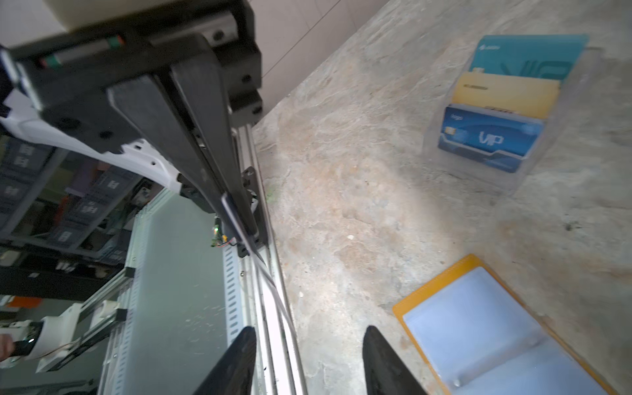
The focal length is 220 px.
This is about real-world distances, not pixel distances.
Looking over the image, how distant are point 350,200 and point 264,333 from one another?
0.23 m

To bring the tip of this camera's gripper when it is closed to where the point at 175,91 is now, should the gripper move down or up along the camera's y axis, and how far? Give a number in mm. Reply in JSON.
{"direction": "up", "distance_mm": 101}

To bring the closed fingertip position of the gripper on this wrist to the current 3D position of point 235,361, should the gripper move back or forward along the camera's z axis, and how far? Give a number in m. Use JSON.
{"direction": "back", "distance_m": 0.021}

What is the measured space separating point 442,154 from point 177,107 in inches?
11.93

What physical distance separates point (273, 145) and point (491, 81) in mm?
398

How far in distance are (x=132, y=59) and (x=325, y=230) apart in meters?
0.30

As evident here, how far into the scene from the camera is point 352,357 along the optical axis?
26.8 cm

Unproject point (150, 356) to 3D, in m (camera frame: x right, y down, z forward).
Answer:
(-0.334, 0.290, 0.481)

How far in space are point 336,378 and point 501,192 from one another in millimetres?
278

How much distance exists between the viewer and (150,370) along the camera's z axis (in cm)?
46.4

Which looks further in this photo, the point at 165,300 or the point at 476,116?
the point at 165,300

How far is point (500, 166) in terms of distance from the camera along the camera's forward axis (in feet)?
0.80

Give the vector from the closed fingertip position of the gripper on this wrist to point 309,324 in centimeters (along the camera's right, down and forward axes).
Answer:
(0.8, 9.7, 22.0)

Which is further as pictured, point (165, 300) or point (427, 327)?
point (165, 300)

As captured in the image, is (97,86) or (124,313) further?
(124,313)

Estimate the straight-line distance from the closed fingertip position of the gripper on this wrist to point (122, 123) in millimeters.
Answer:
130

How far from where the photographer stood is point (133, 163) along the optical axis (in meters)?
0.31

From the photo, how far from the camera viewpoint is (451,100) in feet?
0.88

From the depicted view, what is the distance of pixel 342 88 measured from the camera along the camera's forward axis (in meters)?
0.46

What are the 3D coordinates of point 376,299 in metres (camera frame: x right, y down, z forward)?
(0.090, 0.101, 0.277)

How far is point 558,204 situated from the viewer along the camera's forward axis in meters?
0.22

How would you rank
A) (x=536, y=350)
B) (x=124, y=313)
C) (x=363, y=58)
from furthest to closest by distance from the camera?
1. (x=124, y=313)
2. (x=363, y=58)
3. (x=536, y=350)

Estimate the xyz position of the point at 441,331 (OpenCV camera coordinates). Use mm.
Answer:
(139, 112, 224)

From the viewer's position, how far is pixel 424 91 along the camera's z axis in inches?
13.75

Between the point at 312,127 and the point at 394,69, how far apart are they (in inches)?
7.01

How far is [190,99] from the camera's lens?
0.09m

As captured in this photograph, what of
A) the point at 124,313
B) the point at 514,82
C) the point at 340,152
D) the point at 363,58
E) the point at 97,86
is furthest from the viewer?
the point at 124,313
